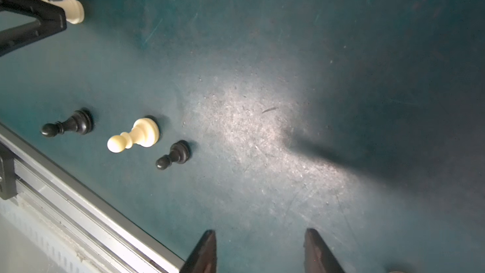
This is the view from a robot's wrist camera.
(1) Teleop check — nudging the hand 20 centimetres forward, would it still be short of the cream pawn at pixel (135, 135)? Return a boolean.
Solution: False
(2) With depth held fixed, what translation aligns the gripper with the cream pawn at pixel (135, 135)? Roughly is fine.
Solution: 9 centimetres left; 0 centimetres up
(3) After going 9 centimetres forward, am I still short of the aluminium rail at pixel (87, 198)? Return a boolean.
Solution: True
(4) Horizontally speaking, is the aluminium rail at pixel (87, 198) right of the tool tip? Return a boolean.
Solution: False
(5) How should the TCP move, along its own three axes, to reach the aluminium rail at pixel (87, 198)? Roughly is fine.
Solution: 18 centimetres left; 9 centimetres down; 11 centimetres forward
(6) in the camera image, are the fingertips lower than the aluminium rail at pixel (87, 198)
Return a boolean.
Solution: True
